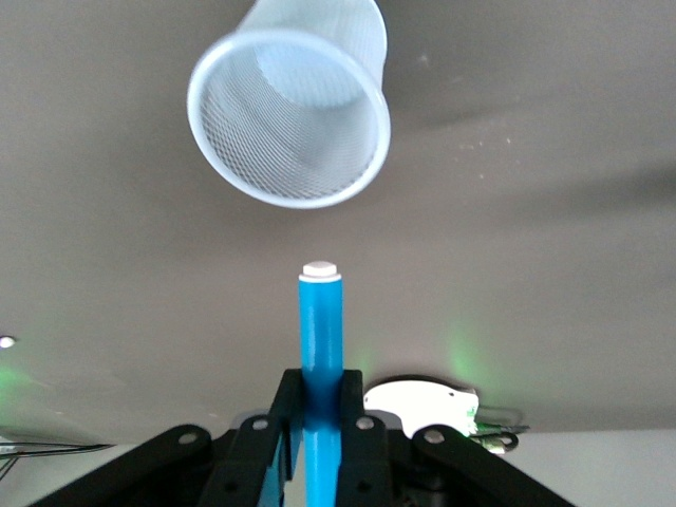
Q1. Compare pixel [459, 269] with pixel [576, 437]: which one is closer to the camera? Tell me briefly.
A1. pixel [459, 269]

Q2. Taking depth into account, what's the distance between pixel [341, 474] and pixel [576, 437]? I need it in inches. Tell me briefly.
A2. About 30.7 inches apart.

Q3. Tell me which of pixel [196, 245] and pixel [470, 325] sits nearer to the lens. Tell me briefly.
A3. Pixel [196, 245] is the nearer one.

